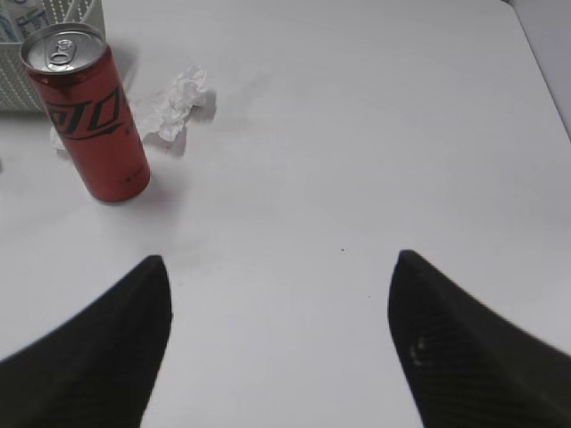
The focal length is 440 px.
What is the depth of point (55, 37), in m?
0.287
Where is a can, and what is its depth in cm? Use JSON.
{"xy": [68, 61], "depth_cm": 27.7}
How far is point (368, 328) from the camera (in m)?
0.326
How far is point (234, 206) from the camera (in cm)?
38.6
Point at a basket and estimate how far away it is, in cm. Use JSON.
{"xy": [19, 97], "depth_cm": 41.3}
